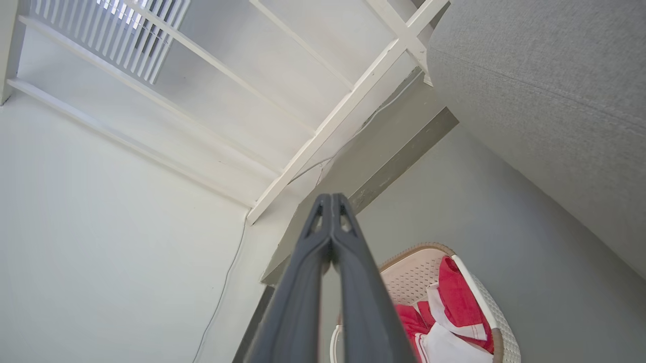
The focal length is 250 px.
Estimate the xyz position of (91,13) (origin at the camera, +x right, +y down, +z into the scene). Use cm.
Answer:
(-65.8, -47.7, 65.8)

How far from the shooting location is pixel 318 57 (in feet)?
2.30

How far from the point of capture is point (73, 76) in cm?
75.0

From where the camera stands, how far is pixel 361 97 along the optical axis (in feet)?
2.53

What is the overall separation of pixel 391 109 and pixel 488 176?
44.3cm

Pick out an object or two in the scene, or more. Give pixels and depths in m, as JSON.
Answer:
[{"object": "sofa", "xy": [545, 101], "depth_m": 0.210}]

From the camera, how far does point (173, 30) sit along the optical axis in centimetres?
62.9

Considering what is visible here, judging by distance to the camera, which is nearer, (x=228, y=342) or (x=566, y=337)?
(x=566, y=337)

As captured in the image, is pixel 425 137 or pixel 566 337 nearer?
pixel 566 337

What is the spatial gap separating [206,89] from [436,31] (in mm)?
846

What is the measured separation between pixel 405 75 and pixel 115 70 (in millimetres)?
943

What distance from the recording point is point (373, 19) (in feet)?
2.83

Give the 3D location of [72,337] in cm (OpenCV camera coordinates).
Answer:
(-76.9, 47.9, 71.1)

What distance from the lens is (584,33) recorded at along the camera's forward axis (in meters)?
0.18

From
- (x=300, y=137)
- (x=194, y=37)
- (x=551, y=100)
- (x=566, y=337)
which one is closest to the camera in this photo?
(x=551, y=100)

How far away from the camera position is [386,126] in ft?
2.82

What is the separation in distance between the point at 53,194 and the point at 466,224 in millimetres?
1149

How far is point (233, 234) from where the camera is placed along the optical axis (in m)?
0.98
